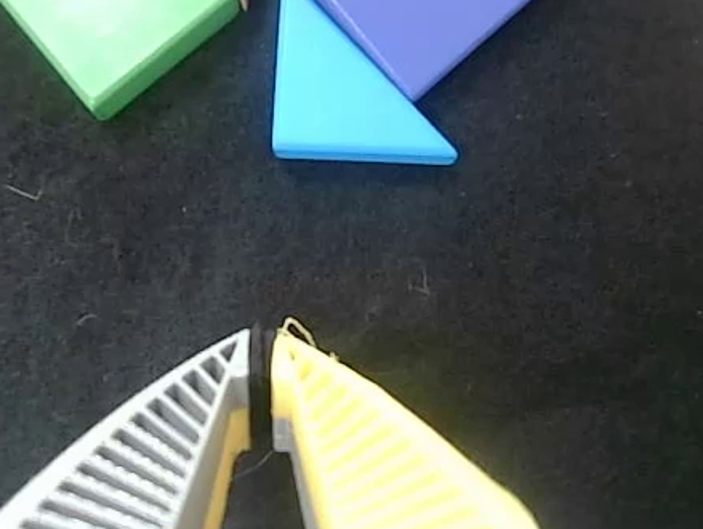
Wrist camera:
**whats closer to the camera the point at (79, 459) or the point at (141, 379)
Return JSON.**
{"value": "point at (79, 459)"}

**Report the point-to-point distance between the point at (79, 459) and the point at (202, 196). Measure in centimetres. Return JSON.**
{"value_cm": 6.4}

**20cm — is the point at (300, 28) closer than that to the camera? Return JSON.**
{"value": true}

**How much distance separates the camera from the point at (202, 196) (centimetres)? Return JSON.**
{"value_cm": 14.3}

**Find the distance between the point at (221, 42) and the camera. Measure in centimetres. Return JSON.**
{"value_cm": 14.5}

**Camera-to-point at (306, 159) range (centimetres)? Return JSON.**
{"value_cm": 14.4}

